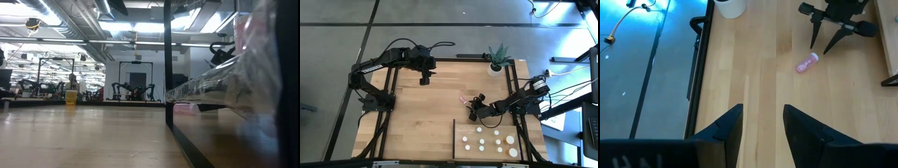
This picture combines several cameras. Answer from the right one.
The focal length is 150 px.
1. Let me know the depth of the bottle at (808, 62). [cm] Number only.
42.5
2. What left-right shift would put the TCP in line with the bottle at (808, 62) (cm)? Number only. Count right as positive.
15.1
